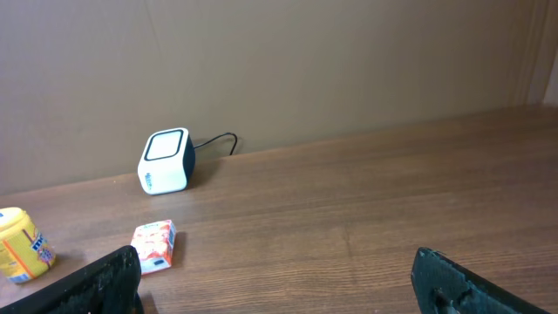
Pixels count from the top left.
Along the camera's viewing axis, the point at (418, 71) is 58.1 centimeters out.
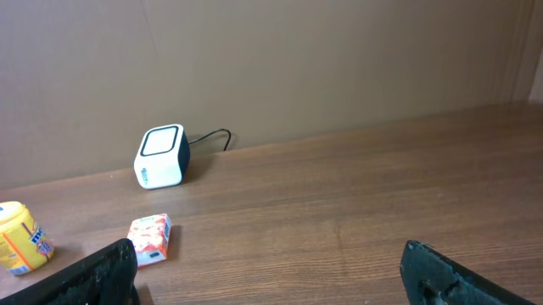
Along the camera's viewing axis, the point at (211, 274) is 32.5 centimeters out.
